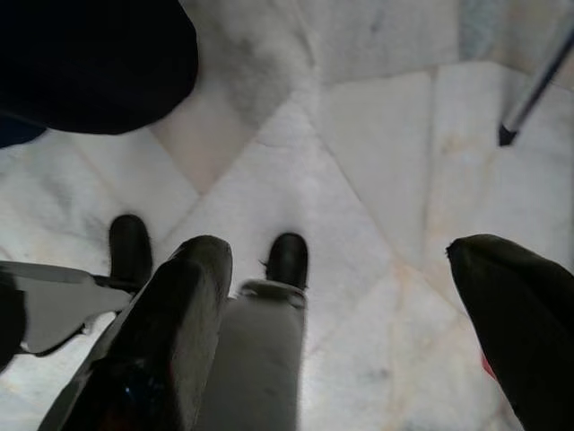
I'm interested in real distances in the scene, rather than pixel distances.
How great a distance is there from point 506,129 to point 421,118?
14.9 centimetres

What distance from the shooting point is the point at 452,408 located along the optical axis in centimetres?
65.3

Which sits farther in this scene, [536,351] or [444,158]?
[444,158]

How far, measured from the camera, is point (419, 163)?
62.5 cm

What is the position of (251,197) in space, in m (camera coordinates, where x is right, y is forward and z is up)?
(-0.063, 0.636, 0.022)

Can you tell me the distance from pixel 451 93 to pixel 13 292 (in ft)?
2.22

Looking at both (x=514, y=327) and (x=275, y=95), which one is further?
(x=275, y=95)

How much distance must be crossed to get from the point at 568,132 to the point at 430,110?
0.712 ft

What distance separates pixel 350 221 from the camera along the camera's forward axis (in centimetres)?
63.6

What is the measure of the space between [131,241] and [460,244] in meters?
0.62

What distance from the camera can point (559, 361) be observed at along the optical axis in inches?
2.50

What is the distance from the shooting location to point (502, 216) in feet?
2.06

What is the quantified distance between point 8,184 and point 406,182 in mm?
710

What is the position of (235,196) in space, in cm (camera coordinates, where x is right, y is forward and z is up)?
(-9.2, 63.6, 2.3)

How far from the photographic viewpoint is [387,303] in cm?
64.3

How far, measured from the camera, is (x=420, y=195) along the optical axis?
0.64 meters

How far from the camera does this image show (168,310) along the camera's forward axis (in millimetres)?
63

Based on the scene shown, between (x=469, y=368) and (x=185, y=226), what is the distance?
0.57 m

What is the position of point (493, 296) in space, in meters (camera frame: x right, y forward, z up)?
(0.046, 0.080, -0.020)

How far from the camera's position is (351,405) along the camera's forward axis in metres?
0.66

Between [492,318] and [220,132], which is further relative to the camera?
[220,132]
